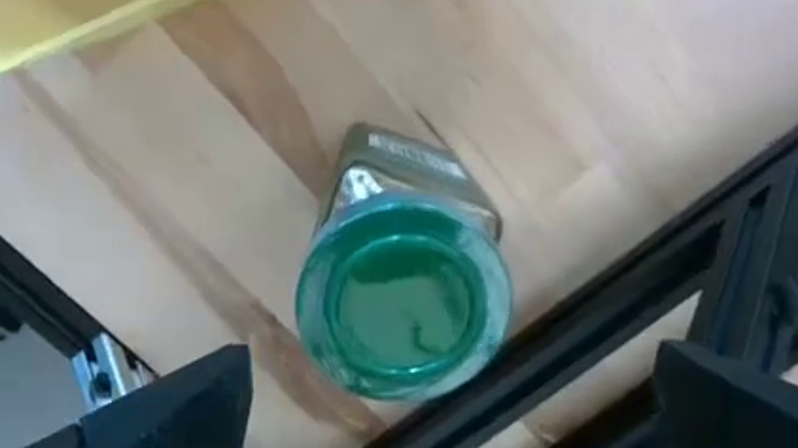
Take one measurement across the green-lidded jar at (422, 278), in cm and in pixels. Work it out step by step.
True span: about 4.4 cm
Opposite edges: (311, 242), (511, 307)
Span in pixels = sqrt((511 - 311)^2 + (307 - 242)^2) = 210 px
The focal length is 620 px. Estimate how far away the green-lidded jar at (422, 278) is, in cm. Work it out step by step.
Distance = focal length * true span / span in pixels = 620 * 4.4 / 210 = 13.0 cm
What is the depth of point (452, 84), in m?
0.218
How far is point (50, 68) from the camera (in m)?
0.211
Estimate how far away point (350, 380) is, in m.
0.135
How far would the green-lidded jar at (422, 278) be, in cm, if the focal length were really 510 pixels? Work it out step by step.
Distance = focal length * true span / span in pixels = 510 * 4.4 / 210 = 10.7 cm
